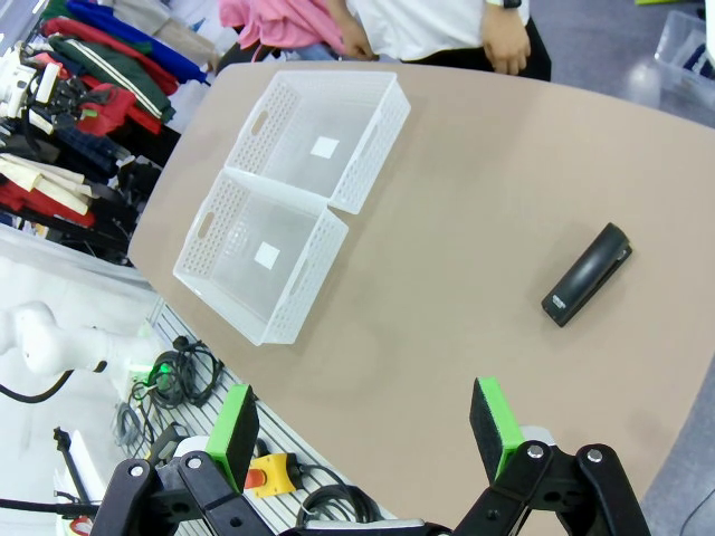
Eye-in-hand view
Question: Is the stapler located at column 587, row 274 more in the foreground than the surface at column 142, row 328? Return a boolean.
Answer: true

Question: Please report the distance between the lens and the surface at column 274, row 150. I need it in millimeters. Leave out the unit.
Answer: 739

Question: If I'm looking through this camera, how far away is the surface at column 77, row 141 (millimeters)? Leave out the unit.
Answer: 1434

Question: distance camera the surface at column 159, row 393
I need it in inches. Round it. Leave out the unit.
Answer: 36

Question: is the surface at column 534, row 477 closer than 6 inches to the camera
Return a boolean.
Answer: true

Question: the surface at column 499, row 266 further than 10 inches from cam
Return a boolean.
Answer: true

